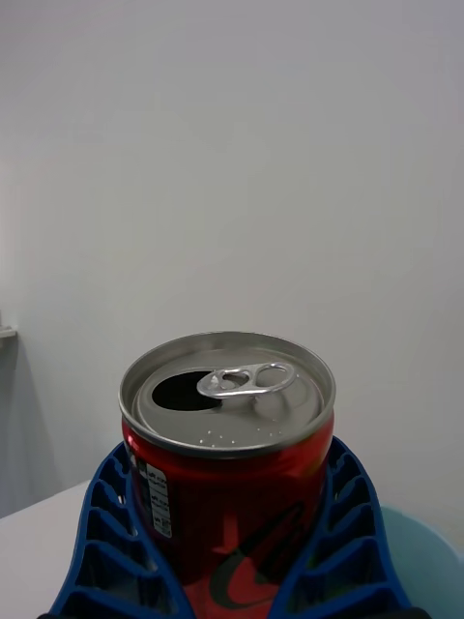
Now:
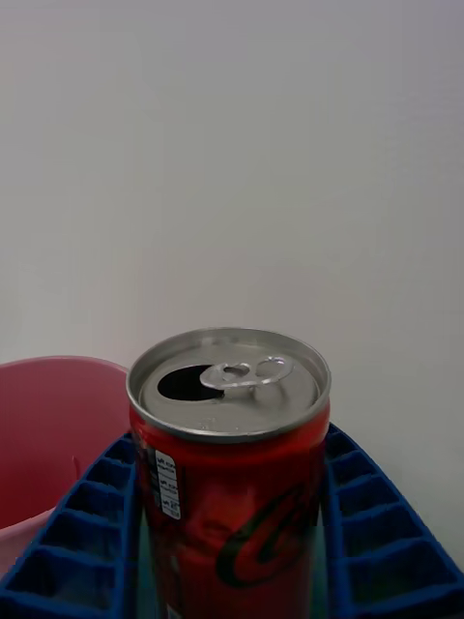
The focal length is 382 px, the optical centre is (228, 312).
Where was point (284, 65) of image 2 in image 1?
[348, 277]
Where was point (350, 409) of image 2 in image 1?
[417, 480]
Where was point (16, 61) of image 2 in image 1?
[176, 267]
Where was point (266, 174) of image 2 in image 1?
[343, 332]
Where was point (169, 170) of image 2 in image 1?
[280, 329]
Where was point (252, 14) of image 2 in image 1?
[327, 254]
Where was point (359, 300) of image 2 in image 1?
[410, 404]
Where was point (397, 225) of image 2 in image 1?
[425, 359]
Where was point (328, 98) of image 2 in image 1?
[374, 294]
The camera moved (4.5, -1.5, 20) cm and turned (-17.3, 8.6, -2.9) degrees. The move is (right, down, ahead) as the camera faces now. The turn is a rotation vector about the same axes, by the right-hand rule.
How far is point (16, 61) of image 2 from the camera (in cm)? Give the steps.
Same point in image 1: (176, 267)
Lens distortion: too large to triangulate
Estimated depth ≈ 39.5 cm
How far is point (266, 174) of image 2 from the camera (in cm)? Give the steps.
Same point in image 1: (343, 332)
Lens distortion: small
Corrected for the turn = (343, 332) rotated by (17.3, -8.6, 2.9) degrees = (286, 220)
Shift in y = 220 - 174 = 46 px
Pixels from centre = 220 - 312 = -92 px
Depth = (focal length * move down - pixels from centre * move ahead) / shift = (382 * (-1.5) - (-92) * 20) / 46 = (-573 - (-1840)) / 46 = 1267 / 46 = 27.5 cm
